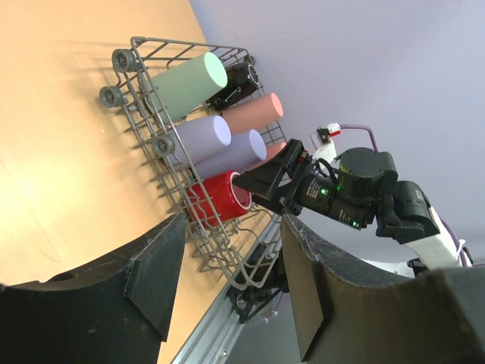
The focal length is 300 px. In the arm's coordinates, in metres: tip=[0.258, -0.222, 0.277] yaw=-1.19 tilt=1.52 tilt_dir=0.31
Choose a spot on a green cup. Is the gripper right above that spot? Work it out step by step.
Green cup: at (186, 85)
Where the gripper would land: (3, 294)
Offset right in the picture ~ 0.089 m
Offset up in the picture ~ 0.325 m
Picture right, in the arm's axes = (cos(yaw), sin(yaw)) = (cos(-1.19), sin(-1.19)) = (0.372, -0.928)
Picture up, in the arm's axes = (-sin(yaw), cos(yaw)) = (0.928, 0.372)
Move = offset right * picture right + offset up * picture up = 0.089 * (0.372, -0.928) + 0.325 * (0.928, 0.372) = (0.335, 0.038) m
Goal = tip + move = (0.258, -0.222) + (0.335, 0.038) = (0.593, -0.184) m
Length of the move = sqrt(0.335**2 + 0.038**2) = 0.337 m
Lined up (within 0.02 m)? 0.337 >= 0.02, so no
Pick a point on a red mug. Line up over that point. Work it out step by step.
Red mug: at (231, 201)
Where the gripper would land: (3, 294)
Offset right in the picture ~ 0.225 m
Offset up in the picture ~ 0.180 m
Picture right, in the arm's axes = (cos(yaw), sin(yaw)) = (cos(-1.19), sin(-1.19)) = (0.372, -0.928)
Picture up, in the arm's axes = (-sin(yaw), cos(yaw)) = (0.928, 0.372)
Move = offset right * picture right + offset up * picture up = 0.225 * (0.372, -0.928) + 0.180 * (0.928, 0.372) = (0.251, -0.142) m
Goal = tip + move = (0.258, -0.222) + (0.251, -0.142) = (0.509, -0.364) m
Length of the move = sqrt(0.251**2 + (-0.142)**2) = 0.288 m
Lined up to begin with (within 0.02 m)? 0.288 >= 0.02, so no
